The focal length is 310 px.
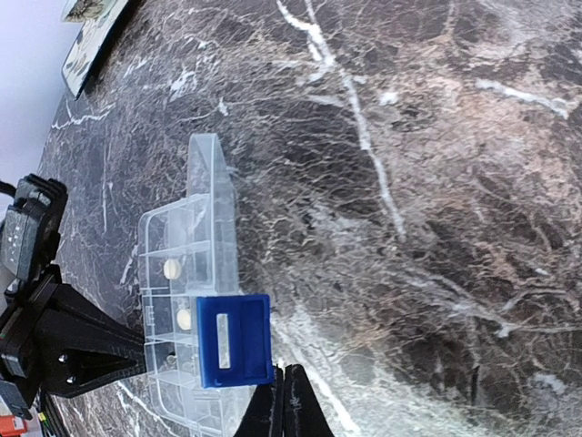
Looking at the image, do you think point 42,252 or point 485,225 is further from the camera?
point 42,252

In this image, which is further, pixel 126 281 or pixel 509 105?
pixel 126 281

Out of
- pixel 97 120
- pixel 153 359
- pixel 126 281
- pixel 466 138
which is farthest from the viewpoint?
pixel 97 120

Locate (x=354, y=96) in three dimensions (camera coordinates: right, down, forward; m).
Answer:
(0.034, -0.057, 0.135)

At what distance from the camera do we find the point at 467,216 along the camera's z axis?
0.341 ft

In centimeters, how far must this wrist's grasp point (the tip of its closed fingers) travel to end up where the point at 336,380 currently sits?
4.1

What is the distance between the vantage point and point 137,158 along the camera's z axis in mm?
230

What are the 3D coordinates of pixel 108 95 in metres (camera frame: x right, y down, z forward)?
(-0.194, -0.138, 0.292)

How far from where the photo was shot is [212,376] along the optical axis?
0.252ft

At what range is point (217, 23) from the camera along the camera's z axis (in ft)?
0.665

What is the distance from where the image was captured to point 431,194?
0.113 meters

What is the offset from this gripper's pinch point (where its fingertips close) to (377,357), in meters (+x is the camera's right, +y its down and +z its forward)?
(0.039, 0.004, 0.021)

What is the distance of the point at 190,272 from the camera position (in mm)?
166

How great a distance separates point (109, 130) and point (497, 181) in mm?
317

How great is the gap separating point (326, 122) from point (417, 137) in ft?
0.145

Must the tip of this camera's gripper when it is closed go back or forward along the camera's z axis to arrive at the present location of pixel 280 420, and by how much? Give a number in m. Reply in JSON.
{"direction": "back", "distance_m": 0.027}

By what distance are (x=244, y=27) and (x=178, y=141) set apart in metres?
0.091

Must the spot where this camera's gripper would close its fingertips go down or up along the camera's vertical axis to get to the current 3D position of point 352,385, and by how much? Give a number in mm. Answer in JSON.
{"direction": "down", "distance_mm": 19}

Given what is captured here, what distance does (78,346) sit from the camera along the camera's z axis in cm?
14.6

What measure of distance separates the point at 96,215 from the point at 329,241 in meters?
0.234

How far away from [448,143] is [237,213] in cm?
10.8

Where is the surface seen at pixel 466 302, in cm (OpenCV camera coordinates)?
(6.8, 3.1, 10.0)

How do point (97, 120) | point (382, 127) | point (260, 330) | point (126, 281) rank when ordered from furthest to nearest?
point (97, 120), point (126, 281), point (382, 127), point (260, 330)

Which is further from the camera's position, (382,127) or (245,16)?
(245,16)

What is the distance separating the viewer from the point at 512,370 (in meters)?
0.085

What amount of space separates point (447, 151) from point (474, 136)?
0.043 ft

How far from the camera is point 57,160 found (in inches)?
14.61
